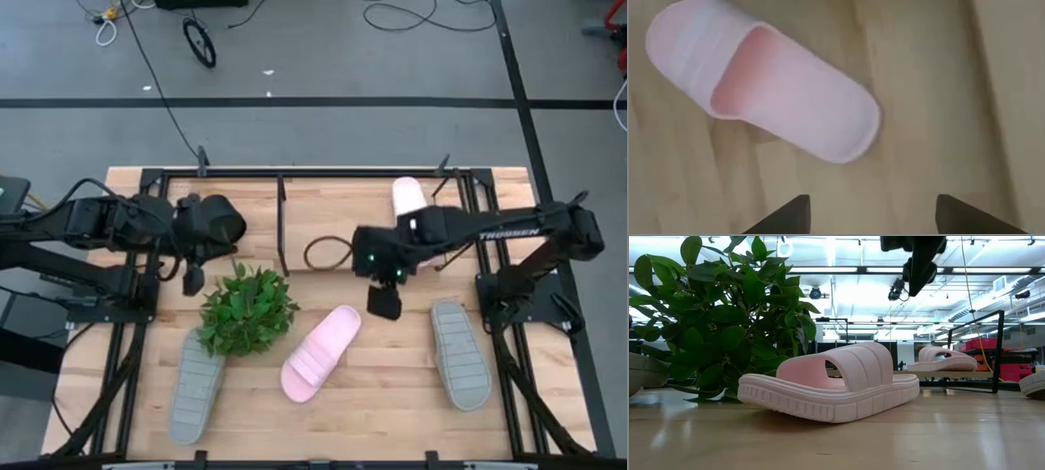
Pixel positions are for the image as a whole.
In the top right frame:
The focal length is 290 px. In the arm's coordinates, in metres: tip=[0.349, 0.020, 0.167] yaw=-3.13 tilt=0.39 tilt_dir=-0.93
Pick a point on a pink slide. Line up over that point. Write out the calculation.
Pink slide: pixel (764, 80)
Where the gripper would land: (904, 165)
Gap right in the image: about -0.128 m
Gap up in the image: about 0.079 m
Image right, in the arm's axes = (cos(yaw), sin(yaw)) = (cos(-3.13), sin(-3.13)) = (-1.000, -0.012)
Image up, in the arm's axes = (-sin(yaw), cos(yaw)) = (0.012, -1.000)
Move = gap right * image right + gap up * image up = -0.128 * (-1.000, -0.012) + 0.079 * (0.012, -1.000) = (0.129, -0.077) m
Target = tip + move = (0.349, 0.020) + (0.129, -0.077) = (0.478, -0.057) m
Length of the move = sqrt(0.129^2 + (-0.077)^2) = 0.150 m
Lined up already (within 0.02 m)? 0.150 >= 0.02, so no
